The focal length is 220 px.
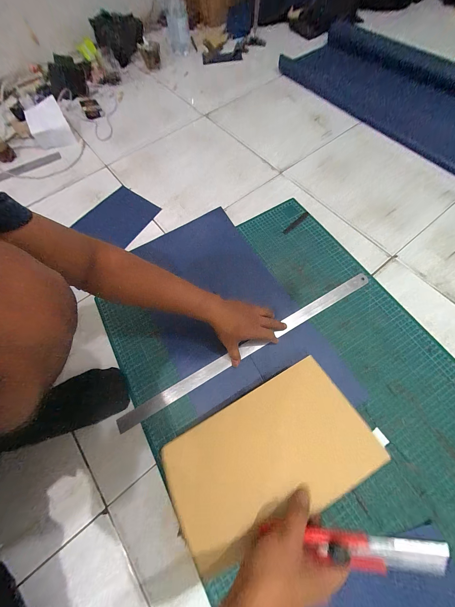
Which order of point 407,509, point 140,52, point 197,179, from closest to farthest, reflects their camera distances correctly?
point 407,509, point 197,179, point 140,52

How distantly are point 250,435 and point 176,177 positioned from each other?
2.292 feet

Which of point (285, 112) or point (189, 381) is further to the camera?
point (285, 112)

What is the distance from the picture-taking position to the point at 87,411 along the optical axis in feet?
1.426

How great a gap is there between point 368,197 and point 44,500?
3.206ft

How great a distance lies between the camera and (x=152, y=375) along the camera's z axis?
1.534 feet

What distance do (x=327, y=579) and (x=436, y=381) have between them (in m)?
0.390

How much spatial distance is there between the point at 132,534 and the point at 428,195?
1013mm

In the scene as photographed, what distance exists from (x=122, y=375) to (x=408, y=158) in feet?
3.244

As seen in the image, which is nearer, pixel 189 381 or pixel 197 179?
pixel 189 381

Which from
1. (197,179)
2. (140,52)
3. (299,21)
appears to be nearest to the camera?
(197,179)

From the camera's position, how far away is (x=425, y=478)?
1.244 feet

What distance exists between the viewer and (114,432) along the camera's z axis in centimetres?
43.2

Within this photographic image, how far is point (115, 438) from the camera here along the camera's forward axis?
42.8 centimetres

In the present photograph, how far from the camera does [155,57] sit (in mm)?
836

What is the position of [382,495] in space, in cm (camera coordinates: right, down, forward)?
(25.8, 31.9, 37.1)

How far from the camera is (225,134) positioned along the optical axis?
0.720m

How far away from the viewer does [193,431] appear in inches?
14.95

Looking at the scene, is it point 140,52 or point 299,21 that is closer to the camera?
point 140,52

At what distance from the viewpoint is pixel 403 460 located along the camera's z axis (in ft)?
1.284

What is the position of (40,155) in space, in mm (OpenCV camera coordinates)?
(-636, -503, 761)

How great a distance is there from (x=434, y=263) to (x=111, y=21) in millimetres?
1271

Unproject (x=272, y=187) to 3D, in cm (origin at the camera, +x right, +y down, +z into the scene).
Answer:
(13.1, -33.9, 65.6)
